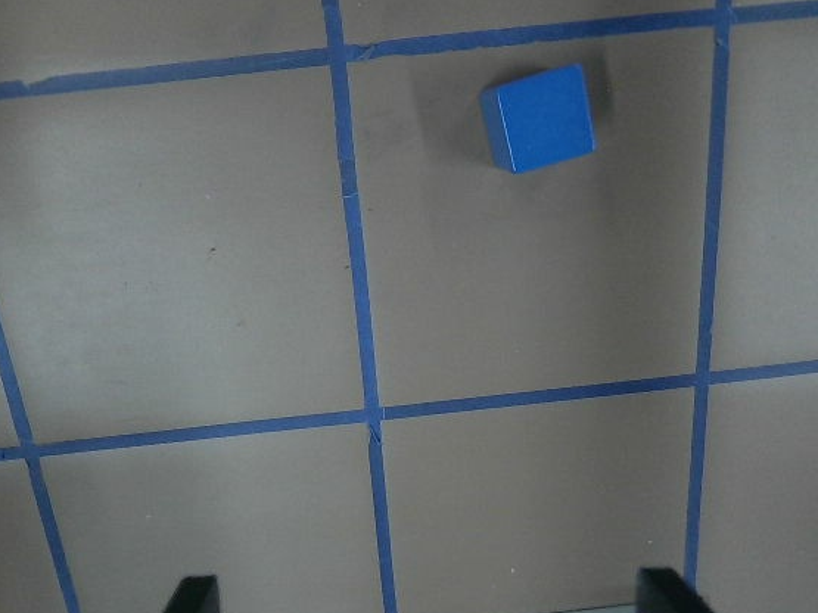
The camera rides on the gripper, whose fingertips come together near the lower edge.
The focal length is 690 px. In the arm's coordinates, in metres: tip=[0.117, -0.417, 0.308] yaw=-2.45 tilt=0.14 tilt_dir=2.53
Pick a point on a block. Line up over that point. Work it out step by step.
Block: pixel (538, 120)
Where the gripper would land: (373, 313)
Error right in the picture ≈ 0.093 m
Error up in the picture ≈ 0.120 m
Picture right, in the arm's axes = (cos(yaw), sin(yaw)) = (cos(-2.45), sin(-2.45)) = (-0.770, -0.638)
Picture up, in the arm's axes = (-sin(yaw), cos(yaw)) = (0.638, -0.770)
Move = error right × picture right + error up × picture up = 0.093 × (-0.770, -0.638) + 0.120 × (0.638, -0.770) = (0.005, -0.152) m
Target = tip + move = (0.117, -0.417) + (0.005, -0.152) = (0.122, -0.569) m
Distance to move = √(0.005² + (-0.152)²) = 0.152 m
Already lined up (within 0.02 m)? 0.152 ≥ 0.02, so no
